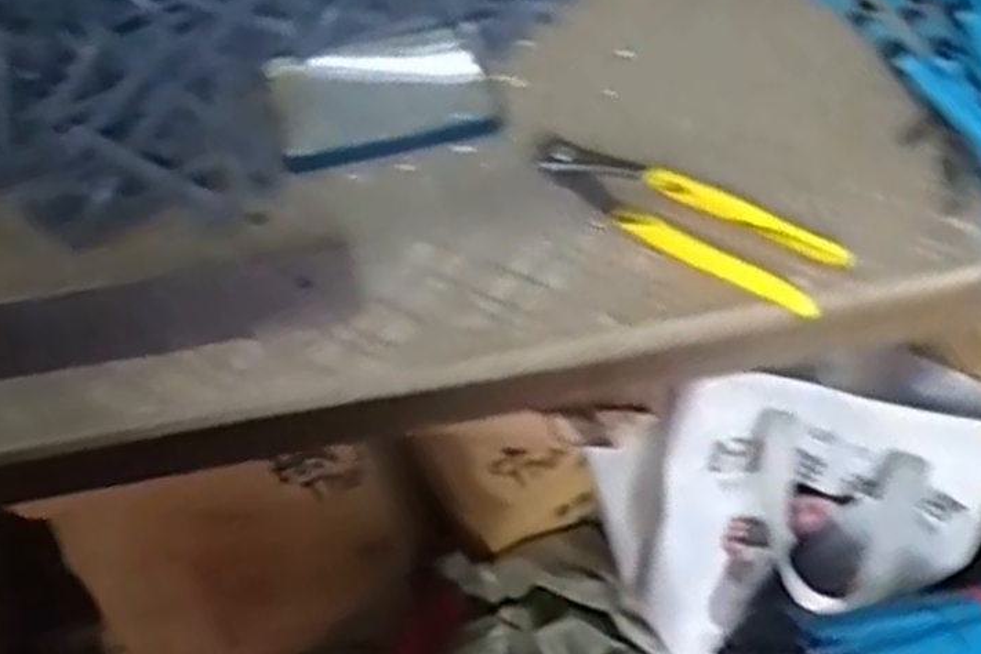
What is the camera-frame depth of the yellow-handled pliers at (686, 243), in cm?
54.3
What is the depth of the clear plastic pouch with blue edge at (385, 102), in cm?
61.2
